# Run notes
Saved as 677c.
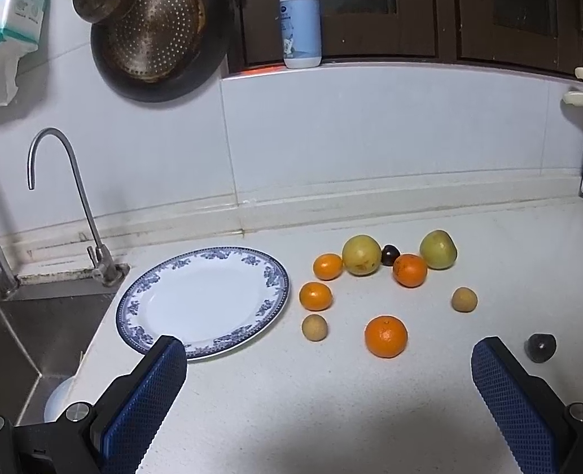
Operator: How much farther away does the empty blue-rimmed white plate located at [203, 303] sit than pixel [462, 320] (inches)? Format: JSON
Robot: {"answer_in": 3.1}
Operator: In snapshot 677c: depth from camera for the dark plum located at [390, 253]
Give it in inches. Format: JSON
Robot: {"answer_in": 16.8}
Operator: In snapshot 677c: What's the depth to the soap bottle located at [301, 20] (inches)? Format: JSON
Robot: {"answer_in": 17.2}
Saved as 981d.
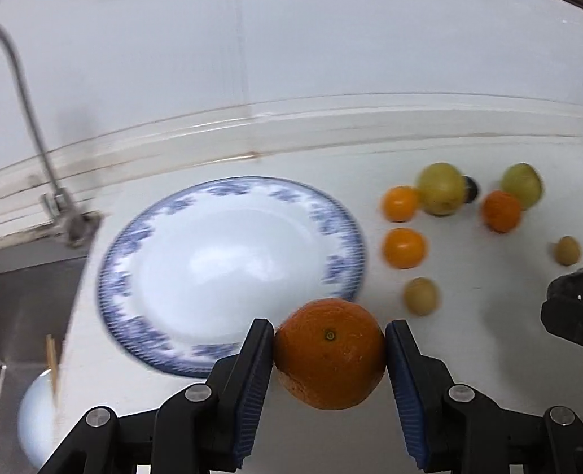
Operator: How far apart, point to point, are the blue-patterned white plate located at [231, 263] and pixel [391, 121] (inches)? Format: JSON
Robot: {"answer_in": 11.1}
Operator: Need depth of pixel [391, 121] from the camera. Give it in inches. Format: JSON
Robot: {"answer_in": 16.4}
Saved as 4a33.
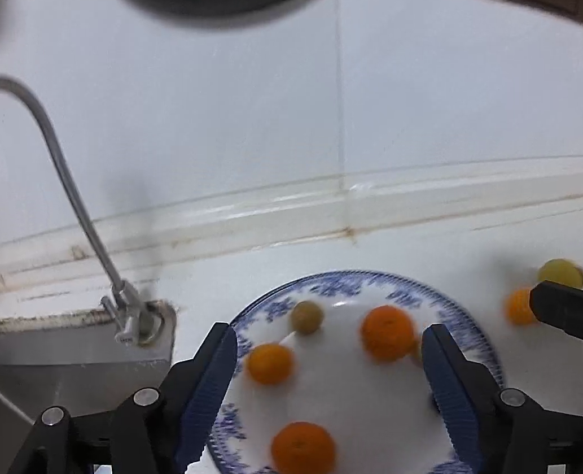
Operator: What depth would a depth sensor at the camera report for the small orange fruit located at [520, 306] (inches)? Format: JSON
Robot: {"answer_in": 9.3}
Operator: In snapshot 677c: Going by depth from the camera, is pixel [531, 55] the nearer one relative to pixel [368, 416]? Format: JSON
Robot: {"answer": false}
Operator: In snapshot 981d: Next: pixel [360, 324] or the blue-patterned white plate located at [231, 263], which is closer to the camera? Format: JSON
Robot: {"answer": "pixel [360, 324]"}
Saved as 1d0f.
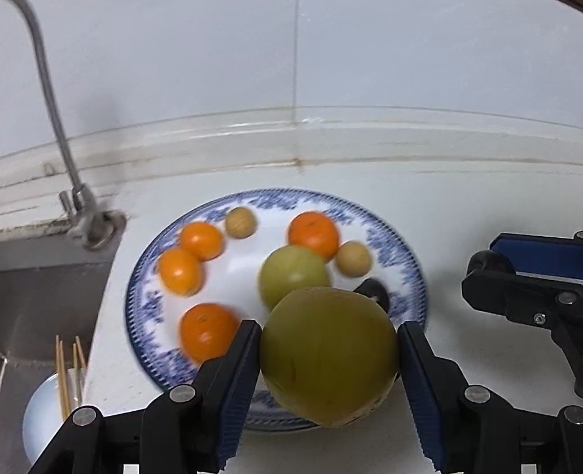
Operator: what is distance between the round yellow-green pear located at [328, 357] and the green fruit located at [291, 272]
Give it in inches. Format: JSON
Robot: {"answer_in": 4.5}
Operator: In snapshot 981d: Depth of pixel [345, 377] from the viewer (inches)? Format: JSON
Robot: {"answer_in": 4.0}
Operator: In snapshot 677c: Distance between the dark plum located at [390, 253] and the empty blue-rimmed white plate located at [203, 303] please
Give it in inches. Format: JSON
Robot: {"answer_in": 9.5}
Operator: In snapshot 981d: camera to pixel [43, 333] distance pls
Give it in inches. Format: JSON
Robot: {"answer_in": 9.8}
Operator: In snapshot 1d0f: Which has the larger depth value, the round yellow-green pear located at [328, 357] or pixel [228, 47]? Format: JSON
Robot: {"answer": "pixel [228, 47]"}
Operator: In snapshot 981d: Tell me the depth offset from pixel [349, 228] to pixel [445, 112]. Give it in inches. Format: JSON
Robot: {"answer_in": 5.2}
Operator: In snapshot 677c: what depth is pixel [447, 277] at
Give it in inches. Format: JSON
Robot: {"answer_in": 15.7}
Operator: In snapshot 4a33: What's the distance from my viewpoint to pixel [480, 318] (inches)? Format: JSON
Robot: {"answer_in": 10.3}
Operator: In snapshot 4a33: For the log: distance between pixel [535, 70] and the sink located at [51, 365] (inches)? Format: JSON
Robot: {"answer_in": 24.1}
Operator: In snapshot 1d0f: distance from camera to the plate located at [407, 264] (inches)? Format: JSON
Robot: {"answer_in": 10.0}
